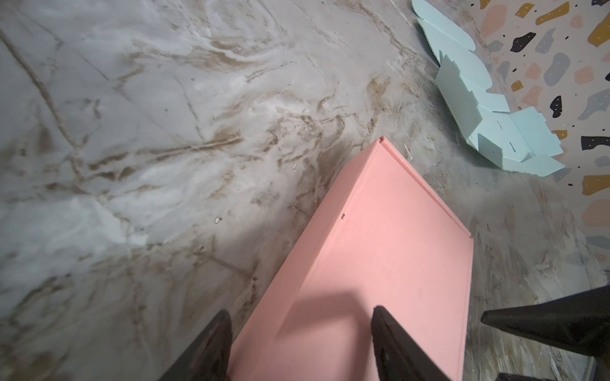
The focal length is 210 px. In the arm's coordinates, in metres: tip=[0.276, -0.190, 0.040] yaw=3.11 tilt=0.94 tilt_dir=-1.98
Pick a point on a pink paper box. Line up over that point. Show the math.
Pink paper box: at (382, 249)
Spot straight below the gripper: (299, 324)
Gap right in the picture ≈ 0.044 m
Gap up in the picture ≈ 0.032 m
Picture right, in the arm's axes = (cos(yaw), sin(yaw)) = (cos(3.11), sin(3.11)) = (-1.000, 0.032)
Picture up, in the arm's axes = (-sin(yaw), cos(yaw)) = (-0.032, -1.000)
Move = gap right * picture right + gap up * picture up = 0.044 * (-1.000, 0.032) + 0.032 * (-0.032, -1.000) = (-0.045, -0.031) m
Goal = tip + move = (0.276, -0.190) + (-0.045, -0.031) = (0.231, -0.221) m
Distance to move = sqrt((-0.045)^2 + (-0.031)^2) = 0.055 m
Lined up before moving (within 0.02 m)? 0.055 >= 0.02, so no
